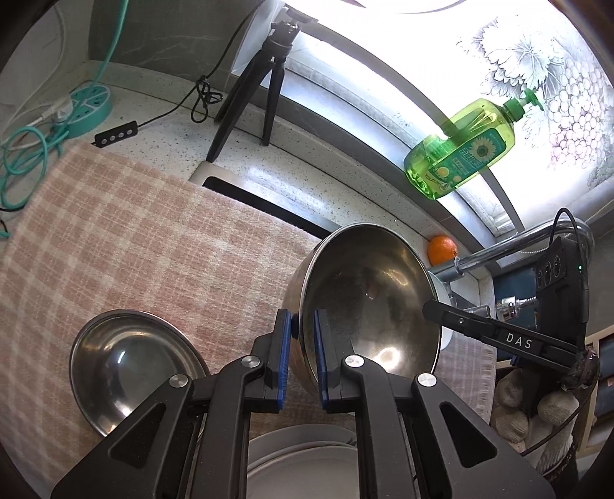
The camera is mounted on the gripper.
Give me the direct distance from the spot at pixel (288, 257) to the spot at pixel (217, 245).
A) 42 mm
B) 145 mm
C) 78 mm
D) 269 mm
C

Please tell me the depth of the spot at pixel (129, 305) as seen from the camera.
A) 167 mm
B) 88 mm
A

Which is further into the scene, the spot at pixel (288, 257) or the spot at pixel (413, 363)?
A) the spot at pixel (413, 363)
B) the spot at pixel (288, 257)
B

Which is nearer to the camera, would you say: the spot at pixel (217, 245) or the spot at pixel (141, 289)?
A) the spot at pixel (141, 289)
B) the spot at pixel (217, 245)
A

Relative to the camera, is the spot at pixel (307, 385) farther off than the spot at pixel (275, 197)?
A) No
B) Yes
A

